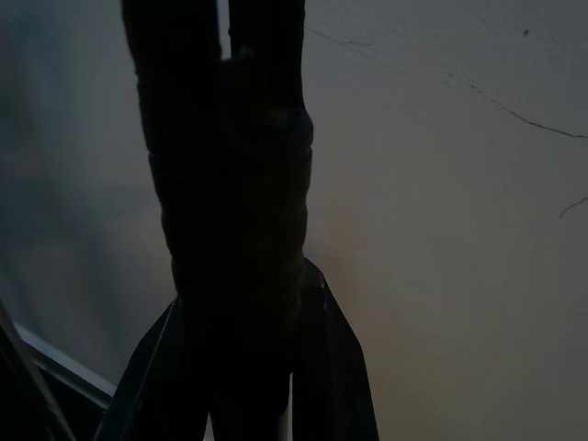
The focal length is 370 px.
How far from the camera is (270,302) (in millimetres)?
67

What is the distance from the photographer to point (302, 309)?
72 mm

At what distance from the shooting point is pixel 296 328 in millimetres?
71

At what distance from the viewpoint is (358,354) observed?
0.07 metres

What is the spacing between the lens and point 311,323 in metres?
0.07
